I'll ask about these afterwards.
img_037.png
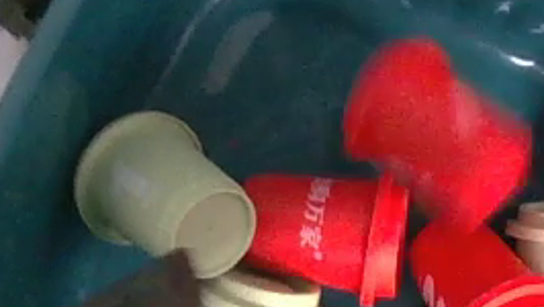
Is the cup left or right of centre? left
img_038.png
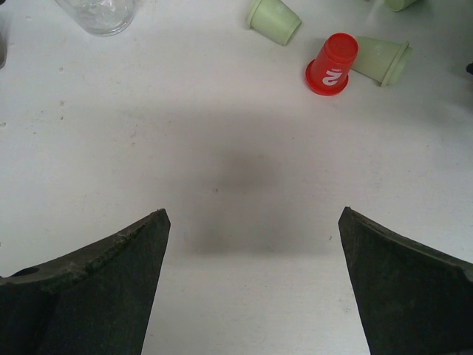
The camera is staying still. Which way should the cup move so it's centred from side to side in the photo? left
